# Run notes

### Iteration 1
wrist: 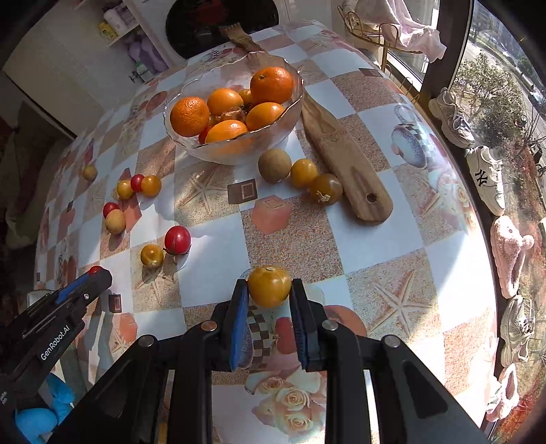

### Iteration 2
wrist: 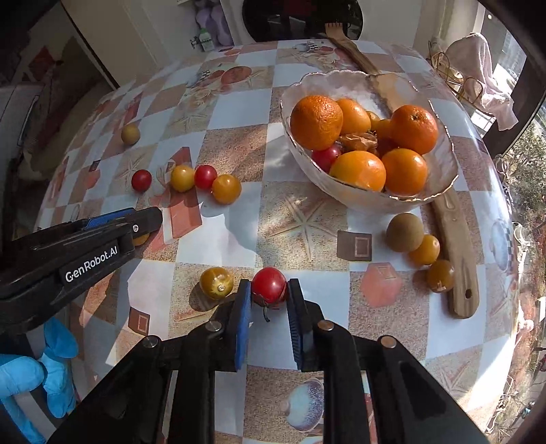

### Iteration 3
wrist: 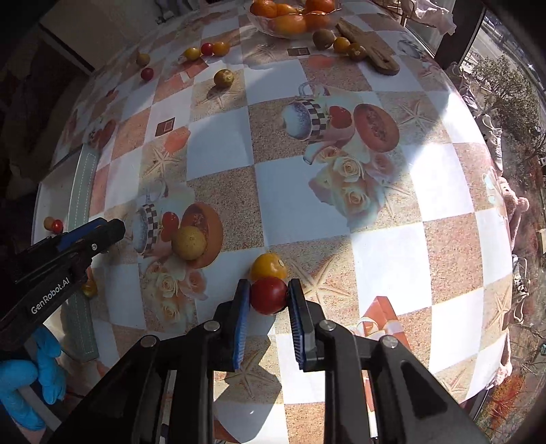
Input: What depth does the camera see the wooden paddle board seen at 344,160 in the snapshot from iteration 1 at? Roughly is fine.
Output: 0.15m
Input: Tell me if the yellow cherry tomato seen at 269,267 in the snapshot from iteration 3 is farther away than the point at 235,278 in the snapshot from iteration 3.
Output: No
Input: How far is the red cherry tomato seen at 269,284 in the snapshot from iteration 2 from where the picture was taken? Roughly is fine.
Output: 0.11m
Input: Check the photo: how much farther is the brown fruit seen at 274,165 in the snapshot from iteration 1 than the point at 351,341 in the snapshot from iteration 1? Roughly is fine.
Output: 0.08m
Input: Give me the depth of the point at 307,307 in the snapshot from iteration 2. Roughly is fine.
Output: 0.09m
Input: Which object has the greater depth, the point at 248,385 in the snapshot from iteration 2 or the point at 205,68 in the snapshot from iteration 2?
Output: The point at 205,68 in the snapshot from iteration 2
